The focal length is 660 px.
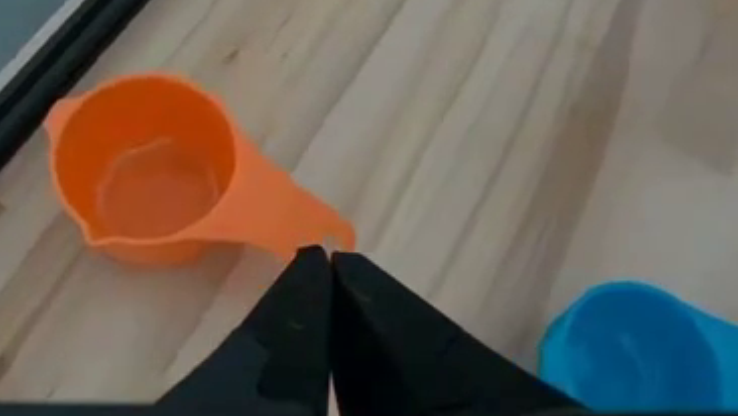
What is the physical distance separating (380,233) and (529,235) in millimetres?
79

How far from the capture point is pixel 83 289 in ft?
1.000

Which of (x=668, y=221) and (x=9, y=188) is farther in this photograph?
(x=668, y=221)

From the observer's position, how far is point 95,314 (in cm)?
30.2

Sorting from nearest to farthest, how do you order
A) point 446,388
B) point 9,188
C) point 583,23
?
1. point 446,388
2. point 9,188
3. point 583,23

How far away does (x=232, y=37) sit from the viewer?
0.374m

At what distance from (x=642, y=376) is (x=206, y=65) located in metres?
0.274

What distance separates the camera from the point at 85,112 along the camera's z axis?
0.288 metres

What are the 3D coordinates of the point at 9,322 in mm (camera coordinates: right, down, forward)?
(-171, 55, 293)

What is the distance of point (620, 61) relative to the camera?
16.29 inches

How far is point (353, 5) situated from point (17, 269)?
0.803 feet

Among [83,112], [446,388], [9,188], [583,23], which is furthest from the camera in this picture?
[583,23]

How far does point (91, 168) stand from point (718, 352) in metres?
0.297

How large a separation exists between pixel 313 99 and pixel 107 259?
0.142 metres

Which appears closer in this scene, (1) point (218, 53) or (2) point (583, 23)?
(1) point (218, 53)

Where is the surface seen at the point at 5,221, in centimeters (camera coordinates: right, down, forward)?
(-18.5, 0.7, 31.0)

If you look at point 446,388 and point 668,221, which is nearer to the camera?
point 446,388

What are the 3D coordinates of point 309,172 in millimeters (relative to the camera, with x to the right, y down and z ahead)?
(-33, -19, 350)

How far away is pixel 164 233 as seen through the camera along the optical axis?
322mm

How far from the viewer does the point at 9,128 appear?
1.036 ft

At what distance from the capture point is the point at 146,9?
0.372 metres

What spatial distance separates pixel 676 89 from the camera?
1.352 feet

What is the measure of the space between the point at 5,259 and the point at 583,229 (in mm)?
299
